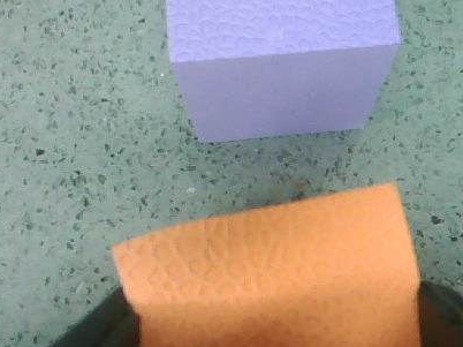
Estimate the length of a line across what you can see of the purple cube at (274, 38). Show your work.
Actual size ~ 5.8 cm
Endpoints: (169, 44), (398, 32)
Size in pixels = sqrt((398 - 169)**2 + (44 - 32)**2) = 229 px
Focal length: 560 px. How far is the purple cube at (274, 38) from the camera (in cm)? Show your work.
Depth = focal length * actual size / size in pixels = 560 * 5.8 / 229 = 14.2 cm
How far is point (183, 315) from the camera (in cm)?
10.4
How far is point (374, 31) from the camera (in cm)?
14.5
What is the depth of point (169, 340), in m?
0.104
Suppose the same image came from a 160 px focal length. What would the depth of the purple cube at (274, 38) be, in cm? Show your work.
Depth = focal length * actual size / size in pixels = 160 * 5.8 / 229 = 4.1 cm
